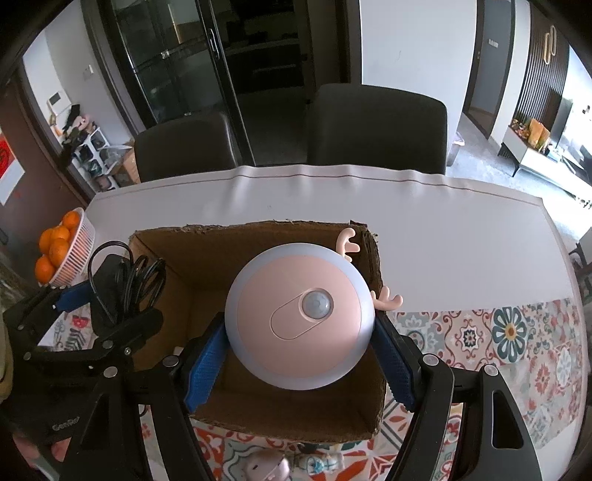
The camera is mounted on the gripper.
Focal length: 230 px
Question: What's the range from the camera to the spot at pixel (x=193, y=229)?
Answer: In camera coordinates, the spot at pixel (x=193, y=229) has a depth of 18.5 cm.

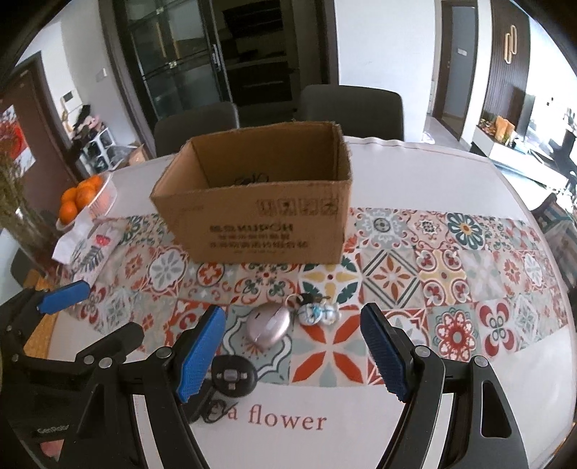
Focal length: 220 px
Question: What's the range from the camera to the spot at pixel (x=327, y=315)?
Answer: In camera coordinates, the spot at pixel (x=327, y=315) has a depth of 25.7 cm.

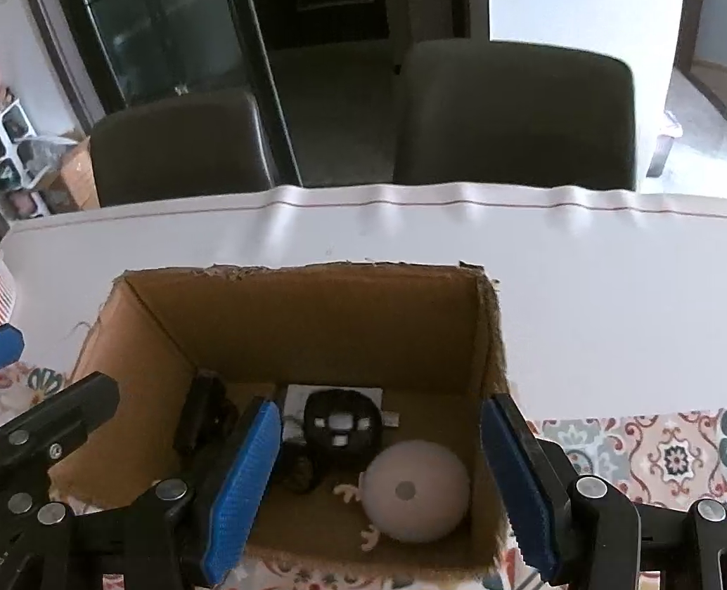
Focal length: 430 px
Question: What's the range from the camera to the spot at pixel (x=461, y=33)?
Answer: In camera coordinates, the spot at pixel (x=461, y=33) has a depth of 115.4 cm.

